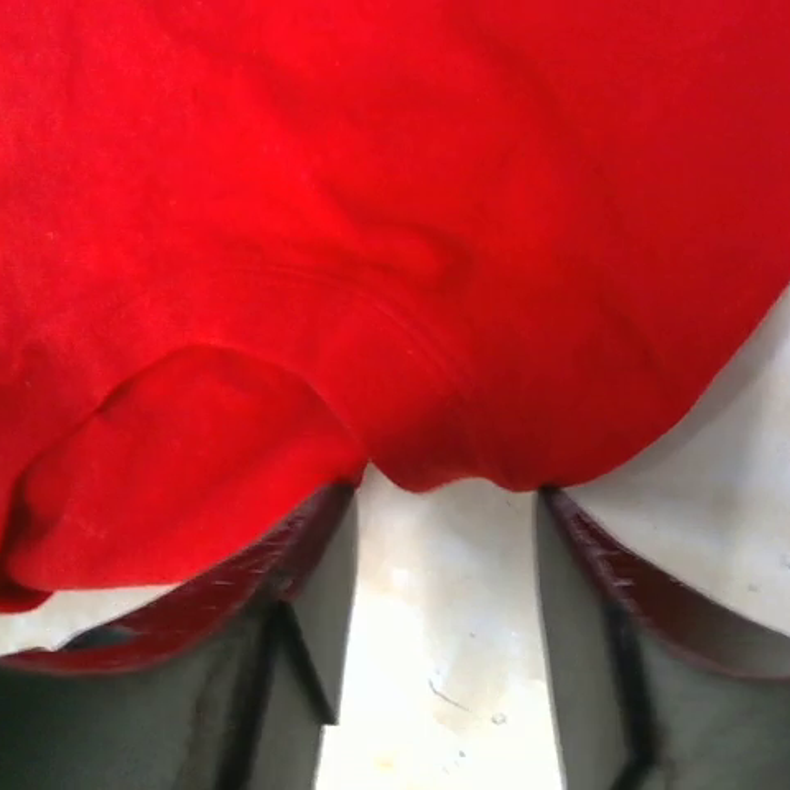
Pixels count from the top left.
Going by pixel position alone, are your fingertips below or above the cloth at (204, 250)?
Below.

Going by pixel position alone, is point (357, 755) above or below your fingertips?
Below.

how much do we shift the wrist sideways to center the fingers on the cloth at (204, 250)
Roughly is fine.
Left 6 centimeters.

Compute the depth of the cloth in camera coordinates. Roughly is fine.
Approx. 18 centimeters.

